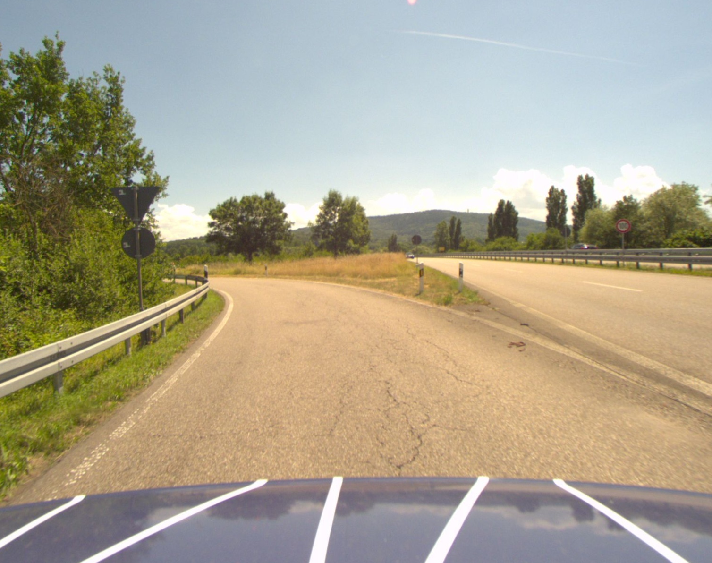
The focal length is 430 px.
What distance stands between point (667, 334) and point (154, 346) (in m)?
9.04

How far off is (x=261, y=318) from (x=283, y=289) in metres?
9.52

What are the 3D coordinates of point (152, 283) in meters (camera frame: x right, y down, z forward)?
(-6.74, 0.06, 13.80)

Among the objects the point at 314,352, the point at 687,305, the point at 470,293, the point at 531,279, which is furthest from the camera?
the point at 531,279

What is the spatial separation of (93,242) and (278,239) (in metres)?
45.7

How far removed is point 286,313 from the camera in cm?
1246

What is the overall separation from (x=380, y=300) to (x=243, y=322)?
4.97 meters

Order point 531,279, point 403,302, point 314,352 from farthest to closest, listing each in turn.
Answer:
point 531,279
point 403,302
point 314,352

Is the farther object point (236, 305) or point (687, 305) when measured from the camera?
point (236, 305)

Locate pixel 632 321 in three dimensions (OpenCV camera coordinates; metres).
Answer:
(5.44, 0.78, 8.82)

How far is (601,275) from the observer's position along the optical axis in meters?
20.1

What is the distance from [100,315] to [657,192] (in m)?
71.1

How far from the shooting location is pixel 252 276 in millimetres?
35119

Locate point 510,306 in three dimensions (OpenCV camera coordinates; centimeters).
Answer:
(399, 64, 1152)

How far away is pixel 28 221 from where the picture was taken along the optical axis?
10714 mm

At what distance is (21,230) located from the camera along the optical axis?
1102 centimetres

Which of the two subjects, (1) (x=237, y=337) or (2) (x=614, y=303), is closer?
(1) (x=237, y=337)

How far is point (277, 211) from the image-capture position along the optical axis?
54.7m

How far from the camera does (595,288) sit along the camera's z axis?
14.9 metres

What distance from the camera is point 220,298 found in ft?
58.9

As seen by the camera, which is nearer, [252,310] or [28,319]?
[28,319]

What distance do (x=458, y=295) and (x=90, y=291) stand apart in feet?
33.9

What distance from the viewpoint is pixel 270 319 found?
11.4m
